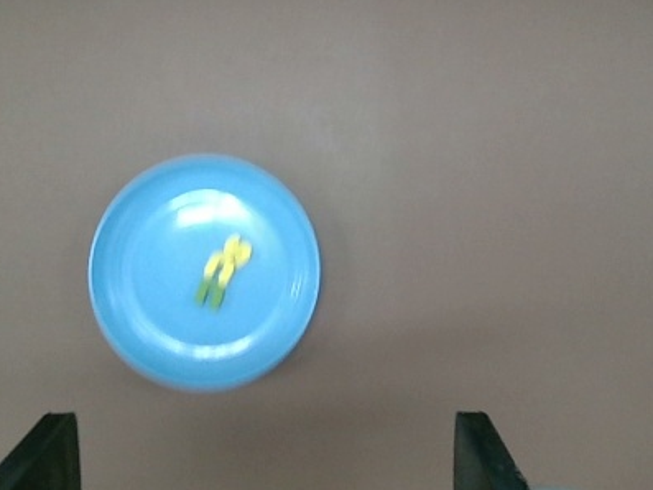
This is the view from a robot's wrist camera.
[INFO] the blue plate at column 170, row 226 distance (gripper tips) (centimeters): 41.8
